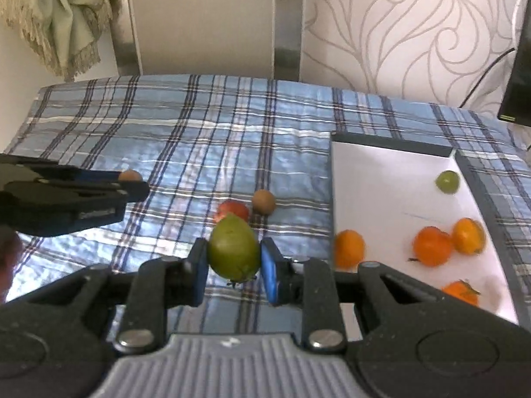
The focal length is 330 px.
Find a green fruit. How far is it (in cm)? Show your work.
Position in the image: (232, 247)
Edges: (220, 275), (249, 226)
Size in the image = √((249 - 220)² + (275 - 226)²) = 57 px
Actual size ≈ 2.3 cm
Distance = focal length · actual size / size in the image = 330 · 2.3 / 57 = 13.3 cm
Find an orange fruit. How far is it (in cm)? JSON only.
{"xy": [431, 243], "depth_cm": 24.1}
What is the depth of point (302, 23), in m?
0.54
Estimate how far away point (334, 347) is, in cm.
5.3
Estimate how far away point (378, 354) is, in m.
0.05
